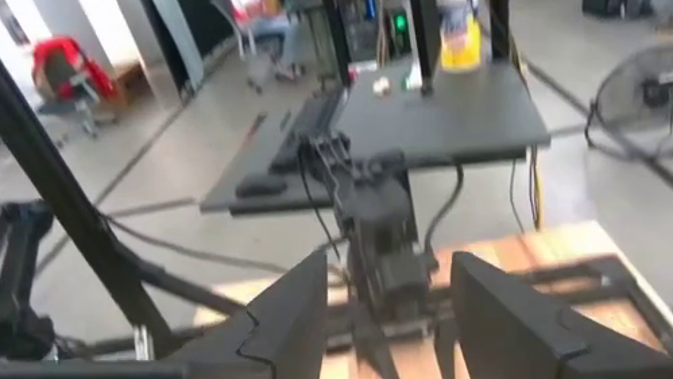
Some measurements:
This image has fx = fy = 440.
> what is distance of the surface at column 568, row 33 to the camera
14 ft.
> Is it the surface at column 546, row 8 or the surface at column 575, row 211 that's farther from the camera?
The surface at column 546, row 8.
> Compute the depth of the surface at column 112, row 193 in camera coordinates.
11 ft.
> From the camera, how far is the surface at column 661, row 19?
14 ft.
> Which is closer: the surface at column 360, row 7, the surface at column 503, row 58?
The surface at column 503, row 58.
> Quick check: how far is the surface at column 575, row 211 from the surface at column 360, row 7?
9 ft.
